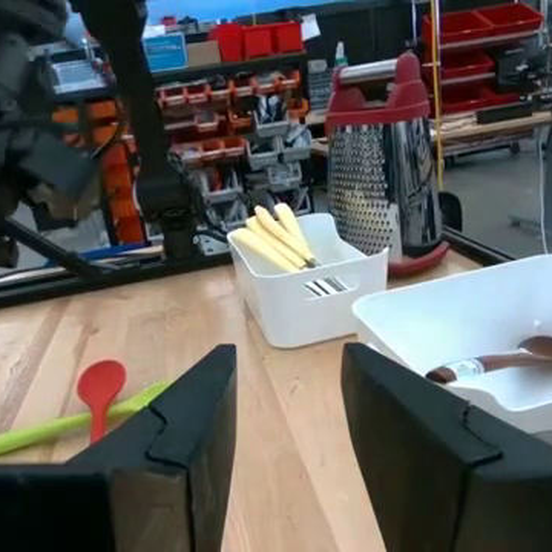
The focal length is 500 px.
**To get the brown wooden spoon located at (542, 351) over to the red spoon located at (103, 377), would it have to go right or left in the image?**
left

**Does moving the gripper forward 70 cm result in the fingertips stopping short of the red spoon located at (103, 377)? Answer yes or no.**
no

